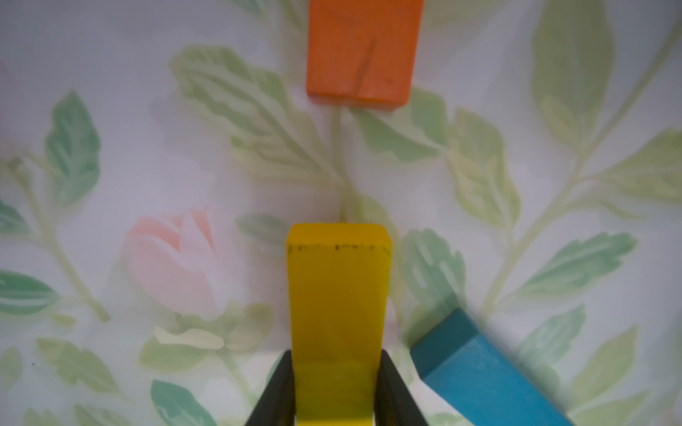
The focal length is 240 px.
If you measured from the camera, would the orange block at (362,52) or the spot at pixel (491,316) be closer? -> the orange block at (362,52)
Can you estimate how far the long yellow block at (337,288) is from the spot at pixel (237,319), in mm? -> 56 mm
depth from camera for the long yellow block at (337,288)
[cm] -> 7.0 cm
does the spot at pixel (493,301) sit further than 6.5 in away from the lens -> no
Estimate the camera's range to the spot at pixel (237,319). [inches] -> 4.0 in
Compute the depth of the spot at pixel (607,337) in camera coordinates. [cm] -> 11.1 cm
